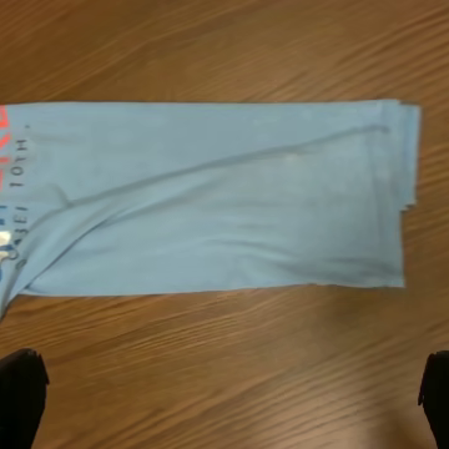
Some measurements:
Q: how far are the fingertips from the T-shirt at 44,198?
About 44.4 centimeters.
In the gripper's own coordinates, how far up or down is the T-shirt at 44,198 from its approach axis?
10.0 centimeters down.
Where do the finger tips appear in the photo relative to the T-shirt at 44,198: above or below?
Below.
